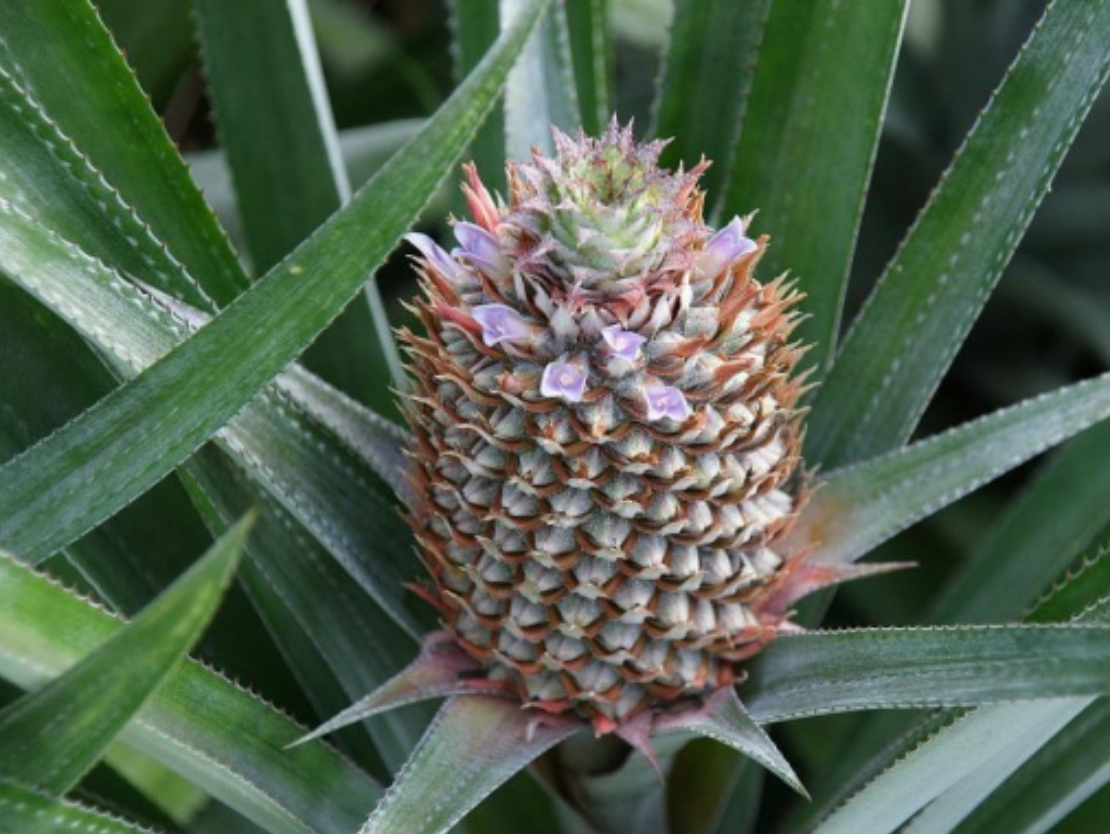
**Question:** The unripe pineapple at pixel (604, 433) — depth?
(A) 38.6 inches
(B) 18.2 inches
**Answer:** (B) 18.2 inches

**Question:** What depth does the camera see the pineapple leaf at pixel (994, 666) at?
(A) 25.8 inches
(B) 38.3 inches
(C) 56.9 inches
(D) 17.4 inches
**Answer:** (D) 17.4 inches

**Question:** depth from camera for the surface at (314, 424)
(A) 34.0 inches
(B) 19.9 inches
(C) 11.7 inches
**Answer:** (B) 19.9 inches

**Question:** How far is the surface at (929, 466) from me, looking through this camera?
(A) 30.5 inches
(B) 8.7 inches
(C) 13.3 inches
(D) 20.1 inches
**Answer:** (D) 20.1 inches

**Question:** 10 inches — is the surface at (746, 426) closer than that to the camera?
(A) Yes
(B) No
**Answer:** (B) No

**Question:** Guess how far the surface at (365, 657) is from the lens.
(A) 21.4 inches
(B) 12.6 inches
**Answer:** (A) 21.4 inches

